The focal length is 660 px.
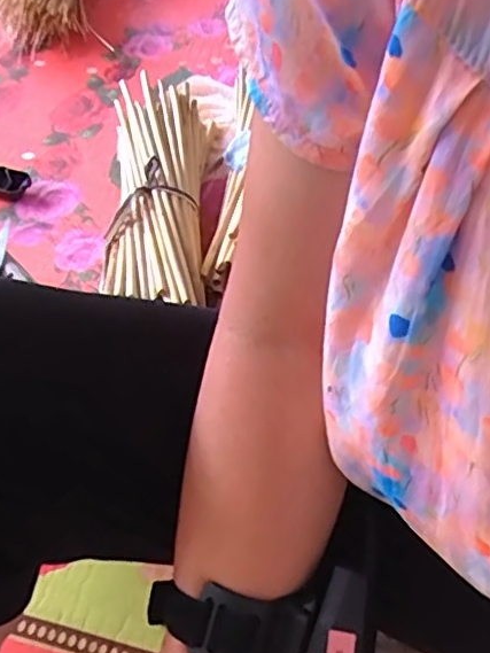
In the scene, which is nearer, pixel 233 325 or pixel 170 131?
pixel 233 325

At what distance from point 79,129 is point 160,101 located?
18.8 centimetres

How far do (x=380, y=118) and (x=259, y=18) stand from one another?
0.067 metres

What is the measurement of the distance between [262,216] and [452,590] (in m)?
0.217

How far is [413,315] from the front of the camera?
0.225 metres

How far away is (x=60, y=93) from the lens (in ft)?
4.103

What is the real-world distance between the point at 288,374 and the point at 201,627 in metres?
0.124

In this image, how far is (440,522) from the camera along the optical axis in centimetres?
26.5

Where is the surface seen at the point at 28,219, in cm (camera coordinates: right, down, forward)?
(-33.8, -16.6, 102.0)

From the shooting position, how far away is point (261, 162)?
27.5 cm

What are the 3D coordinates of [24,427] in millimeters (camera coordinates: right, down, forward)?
(-115, 53, 340)

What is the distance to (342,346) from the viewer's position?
265 millimetres

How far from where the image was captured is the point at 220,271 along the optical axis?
0.855 meters

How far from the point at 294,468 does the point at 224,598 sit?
6.8cm

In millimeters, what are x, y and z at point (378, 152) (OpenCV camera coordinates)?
(43, -56, 214)

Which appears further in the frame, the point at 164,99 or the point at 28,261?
the point at 164,99

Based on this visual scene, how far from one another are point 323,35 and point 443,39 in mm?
50

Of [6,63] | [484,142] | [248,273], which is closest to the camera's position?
[484,142]

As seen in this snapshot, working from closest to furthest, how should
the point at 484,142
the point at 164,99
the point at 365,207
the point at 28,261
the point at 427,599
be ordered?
the point at 484,142
the point at 365,207
the point at 427,599
the point at 28,261
the point at 164,99

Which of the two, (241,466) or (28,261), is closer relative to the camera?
(241,466)

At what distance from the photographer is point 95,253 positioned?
0.989 m

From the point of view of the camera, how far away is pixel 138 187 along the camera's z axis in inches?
35.96

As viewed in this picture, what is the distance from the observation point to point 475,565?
0.262 metres
